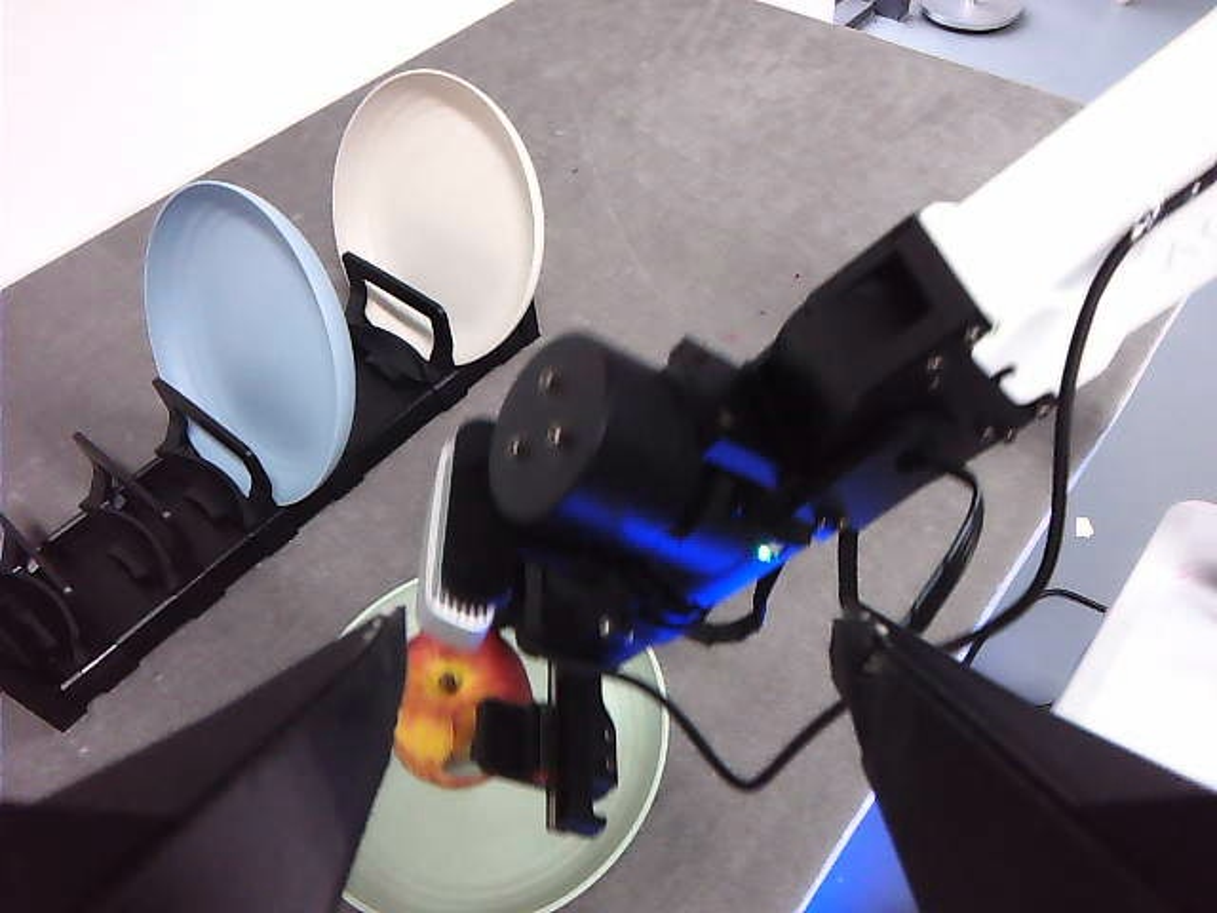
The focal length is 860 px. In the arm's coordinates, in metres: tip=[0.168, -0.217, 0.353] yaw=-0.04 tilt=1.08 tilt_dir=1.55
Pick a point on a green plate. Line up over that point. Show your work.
Green plate: at (476, 849)
Spot straight below the gripper: below the image
Error right in the image ≈ -0.093 m
Error up in the image ≈ 0.076 m
Image right, in the arm's axes = (cos(yaw), sin(yaw)) = (cos(-0.04), sin(-0.04)) = (0.999, -0.040)
Image up, in the arm's axes = (-sin(yaw), cos(yaw)) = (0.040, 0.999)
Move = error right · image right + error up · image up = -0.093 · (0.999, -0.040) + 0.076 · (0.040, 0.999) = (-0.090, 0.080) m
Target = tip + move = (0.168, -0.217) + (-0.090, 0.080) = (0.078, -0.137) m
Length of the move = √((-0.090)² + 0.080²) = 0.120 m
Already lined up (within 0.02 m)? 0.120 ≥ 0.02, so no
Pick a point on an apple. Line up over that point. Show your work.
Apple: at (442, 708)
Spot straight below the gripper: below the image
Error right in the image ≈ -0.073 m
Error up in the image ≈ 0.070 m
Image right, in the arm's axes = (cos(yaw), sin(yaw)) = (cos(-0.04), sin(-0.04)) = (0.999, -0.040)
Image up, in the arm's axes = (-sin(yaw), cos(yaw)) = (0.040, 0.999)
Move = error right · image right + error up · image up = -0.073 · (0.999, -0.040) + 0.070 · (0.040, 0.999) = (-0.070, 0.073) m
Target = tip + move = (0.168, -0.217) + (-0.070, 0.073) = (0.098, -0.144) m
Length of the move = √((-0.070)² + 0.073²) = 0.101 m
Already lined up (within 0.02 m)? 0.101 ≥ 0.02, so no
